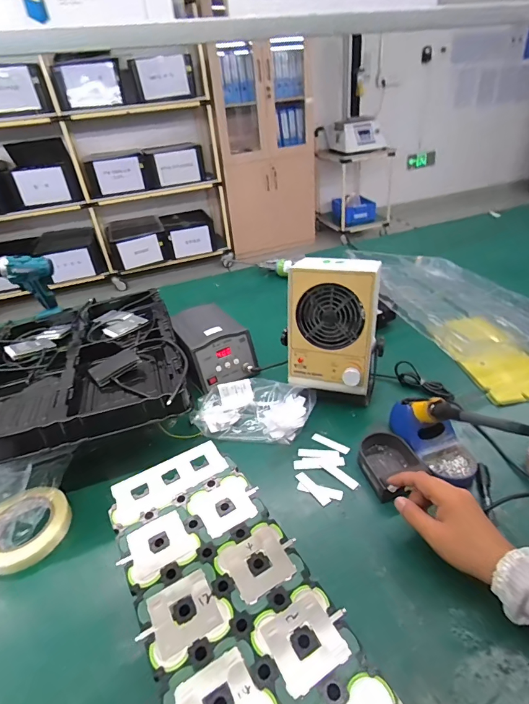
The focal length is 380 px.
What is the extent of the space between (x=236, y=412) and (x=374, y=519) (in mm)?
285

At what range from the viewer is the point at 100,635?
42.9 cm

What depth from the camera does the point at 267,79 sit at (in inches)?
94.29

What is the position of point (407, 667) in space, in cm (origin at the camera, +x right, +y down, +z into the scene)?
(14.1, 31.1, 37.8)

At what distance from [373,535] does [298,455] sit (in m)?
0.164

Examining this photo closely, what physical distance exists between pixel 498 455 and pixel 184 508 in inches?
18.94

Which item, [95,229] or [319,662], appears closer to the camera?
[319,662]

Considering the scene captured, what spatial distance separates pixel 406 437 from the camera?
1.908 feet

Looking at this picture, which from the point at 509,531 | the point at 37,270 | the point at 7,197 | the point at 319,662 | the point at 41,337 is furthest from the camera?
the point at 7,197

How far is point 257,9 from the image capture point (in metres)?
0.451

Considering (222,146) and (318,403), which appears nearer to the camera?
(318,403)

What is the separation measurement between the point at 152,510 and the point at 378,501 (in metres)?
0.310

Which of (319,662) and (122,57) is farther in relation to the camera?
(122,57)

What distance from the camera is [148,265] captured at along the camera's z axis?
8.950ft

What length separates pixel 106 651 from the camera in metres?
0.416

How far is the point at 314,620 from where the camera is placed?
296 millimetres

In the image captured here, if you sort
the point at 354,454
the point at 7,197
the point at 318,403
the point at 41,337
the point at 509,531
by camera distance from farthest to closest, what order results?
the point at 7,197, the point at 41,337, the point at 318,403, the point at 354,454, the point at 509,531

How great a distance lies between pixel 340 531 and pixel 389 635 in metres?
0.123

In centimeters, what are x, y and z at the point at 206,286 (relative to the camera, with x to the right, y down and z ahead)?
(-18.3, -20.6, 121.1)

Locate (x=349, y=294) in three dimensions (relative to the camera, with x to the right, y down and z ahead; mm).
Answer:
(133, -90, 599)

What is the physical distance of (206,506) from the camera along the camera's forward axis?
1.281ft

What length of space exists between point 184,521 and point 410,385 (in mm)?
502

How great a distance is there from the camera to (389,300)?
0.848 metres
